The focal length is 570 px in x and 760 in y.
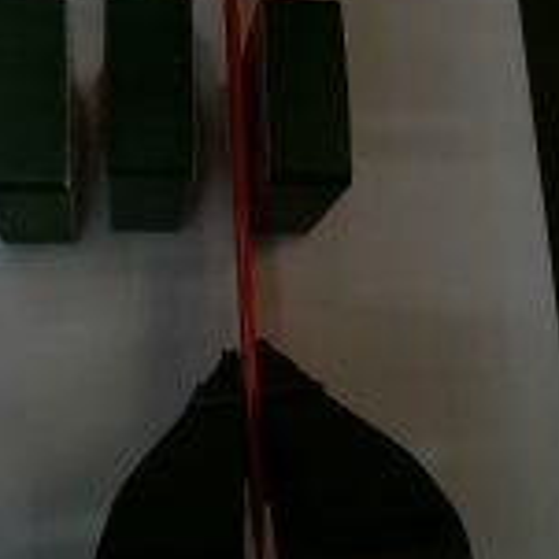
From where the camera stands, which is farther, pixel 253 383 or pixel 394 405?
pixel 394 405

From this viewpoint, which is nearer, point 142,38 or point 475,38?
point 142,38

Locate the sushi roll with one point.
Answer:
(146, 109)

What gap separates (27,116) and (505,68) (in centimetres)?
13.8

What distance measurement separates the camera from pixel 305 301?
0.155m

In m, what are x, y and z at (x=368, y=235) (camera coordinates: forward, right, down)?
(0.162, 0.024, -0.009)

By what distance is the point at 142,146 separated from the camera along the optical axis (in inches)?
4.54

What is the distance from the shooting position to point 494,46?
0.179 metres

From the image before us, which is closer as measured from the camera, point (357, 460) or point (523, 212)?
point (357, 460)

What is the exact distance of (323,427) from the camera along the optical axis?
101 mm

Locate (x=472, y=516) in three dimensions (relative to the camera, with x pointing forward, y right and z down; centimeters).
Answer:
(15.6, 5.2, 4.8)

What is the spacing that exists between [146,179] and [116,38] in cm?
2.3

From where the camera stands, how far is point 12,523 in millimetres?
131

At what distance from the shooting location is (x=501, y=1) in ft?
0.597

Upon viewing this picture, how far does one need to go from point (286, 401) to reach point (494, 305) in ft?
0.269

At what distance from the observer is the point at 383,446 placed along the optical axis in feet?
0.311

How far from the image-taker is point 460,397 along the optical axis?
16.0 cm

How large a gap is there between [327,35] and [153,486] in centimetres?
8.3
